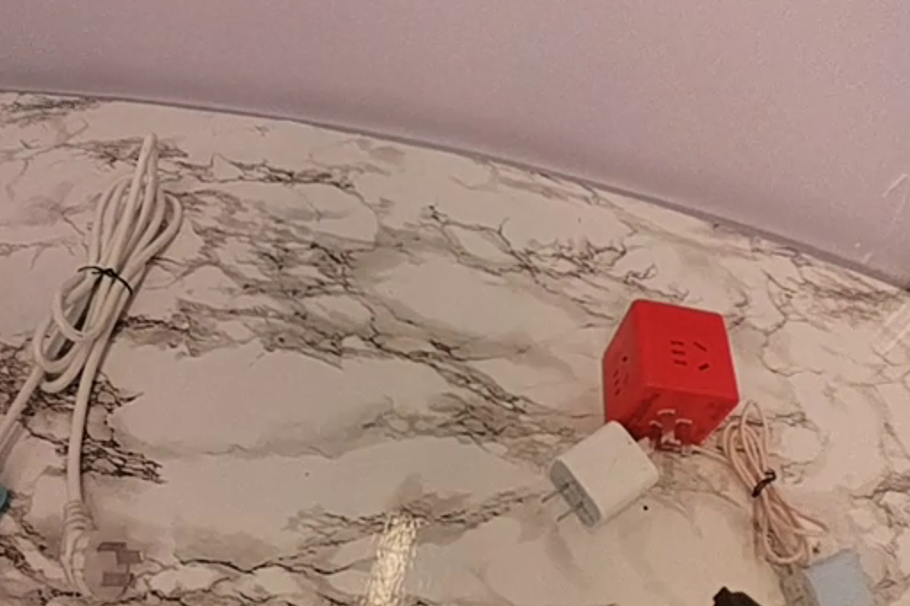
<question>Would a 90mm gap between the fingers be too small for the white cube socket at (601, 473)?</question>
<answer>no</answer>
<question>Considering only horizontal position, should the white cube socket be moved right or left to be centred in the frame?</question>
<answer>left</answer>
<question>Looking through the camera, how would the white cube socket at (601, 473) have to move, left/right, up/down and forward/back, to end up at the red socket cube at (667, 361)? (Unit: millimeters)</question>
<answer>37mm right, 56mm up, 5mm forward</answer>
